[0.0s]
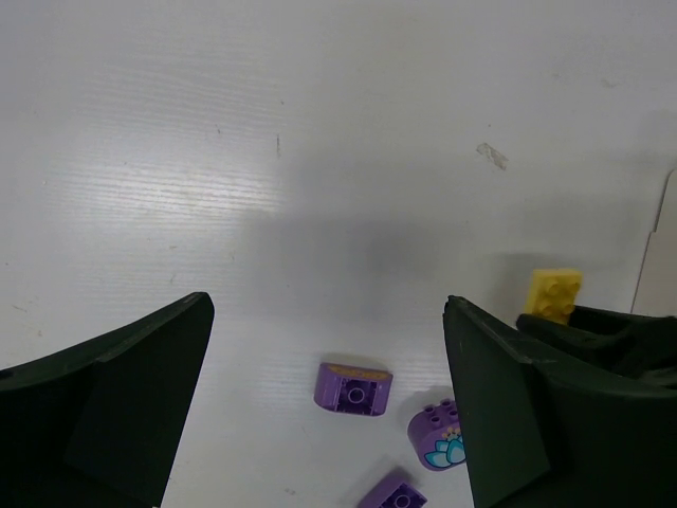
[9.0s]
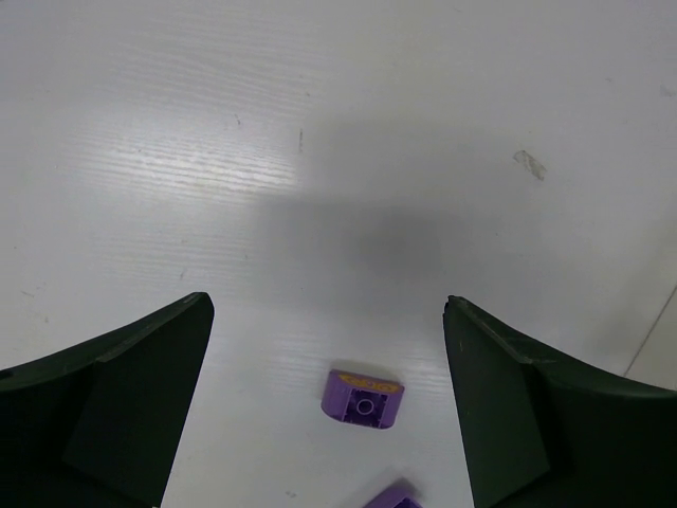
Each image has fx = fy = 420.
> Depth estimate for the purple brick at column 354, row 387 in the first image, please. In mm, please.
Roughly 335 mm
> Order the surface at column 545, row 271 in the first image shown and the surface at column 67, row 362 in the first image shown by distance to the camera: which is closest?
The surface at column 67, row 362 in the first image shown
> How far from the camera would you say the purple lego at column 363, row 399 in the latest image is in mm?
Roughly 321 mm
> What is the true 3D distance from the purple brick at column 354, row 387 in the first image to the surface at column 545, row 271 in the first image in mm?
Roughly 168 mm
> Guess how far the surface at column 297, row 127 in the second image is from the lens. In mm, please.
Roughly 298 mm
